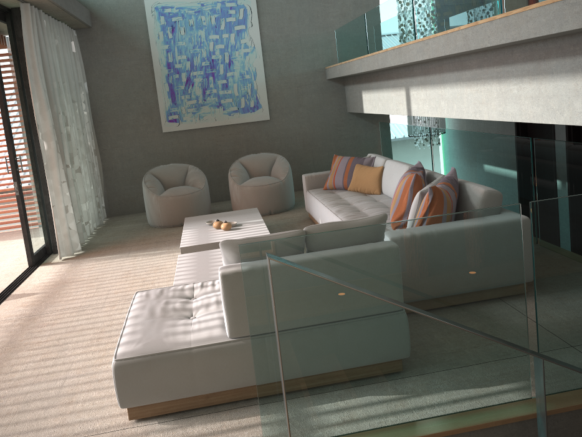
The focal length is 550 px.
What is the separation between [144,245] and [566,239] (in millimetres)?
5086

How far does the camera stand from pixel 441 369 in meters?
2.70

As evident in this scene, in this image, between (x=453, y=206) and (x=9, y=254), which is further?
(x=9, y=254)

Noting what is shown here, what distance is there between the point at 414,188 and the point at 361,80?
3.92m

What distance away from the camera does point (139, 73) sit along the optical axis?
8406mm

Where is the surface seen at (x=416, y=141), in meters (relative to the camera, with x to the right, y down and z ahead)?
(1.74, -1.07, 7.59)

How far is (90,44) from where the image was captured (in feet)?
26.9

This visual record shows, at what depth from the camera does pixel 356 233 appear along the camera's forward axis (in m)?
2.50

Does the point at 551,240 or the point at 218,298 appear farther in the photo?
the point at 218,298

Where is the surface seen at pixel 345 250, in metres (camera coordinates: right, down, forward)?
(0.25, 0.14, 2.51)

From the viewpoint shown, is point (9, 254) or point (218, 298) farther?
point (9, 254)

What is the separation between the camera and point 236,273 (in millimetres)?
2878

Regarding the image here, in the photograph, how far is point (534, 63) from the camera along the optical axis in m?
3.80

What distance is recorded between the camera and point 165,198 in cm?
743

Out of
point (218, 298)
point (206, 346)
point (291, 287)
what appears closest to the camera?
point (291, 287)

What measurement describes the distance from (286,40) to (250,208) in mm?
3270

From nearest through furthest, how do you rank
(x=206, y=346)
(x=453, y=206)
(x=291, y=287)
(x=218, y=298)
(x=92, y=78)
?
(x=291, y=287) < (x=206, y=346) < (x=218, y=298) < (x=453, y=206) < (x=92, y=78)

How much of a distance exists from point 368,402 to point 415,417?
0.25m

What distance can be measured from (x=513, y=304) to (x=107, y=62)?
24.2 ft

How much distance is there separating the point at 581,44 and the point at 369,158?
3.34 metres

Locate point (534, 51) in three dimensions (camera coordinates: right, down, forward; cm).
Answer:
(170, -116, 378)

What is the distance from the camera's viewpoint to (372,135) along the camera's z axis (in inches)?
362

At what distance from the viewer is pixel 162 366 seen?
2904mm
